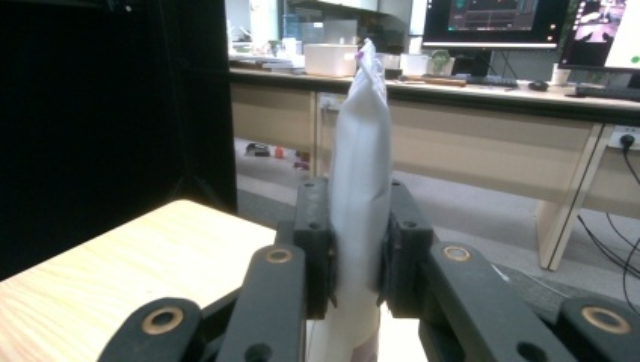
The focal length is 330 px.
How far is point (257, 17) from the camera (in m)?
4.390
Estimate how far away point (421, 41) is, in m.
1.610
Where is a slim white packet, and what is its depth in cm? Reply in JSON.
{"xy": [340, 335], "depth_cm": 8.7}
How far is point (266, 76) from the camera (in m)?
1.203
